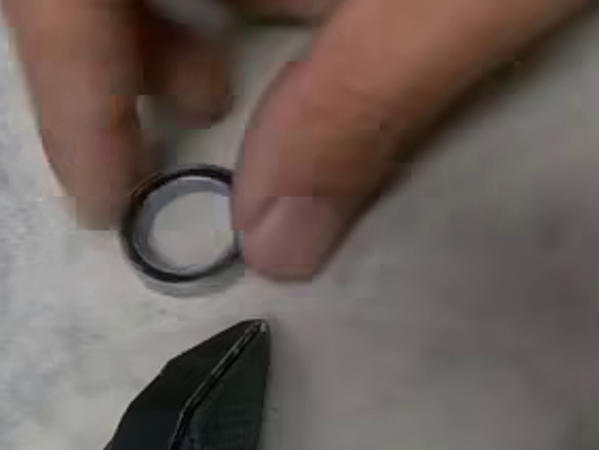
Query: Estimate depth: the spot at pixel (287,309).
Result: ~12.0 cm.
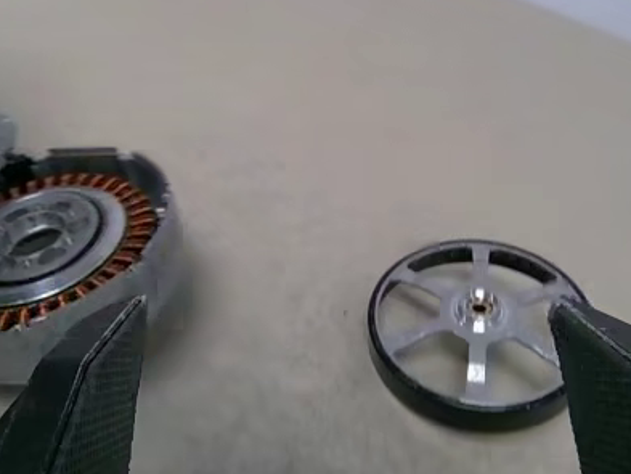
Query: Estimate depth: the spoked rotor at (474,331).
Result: ~23.0 cm.
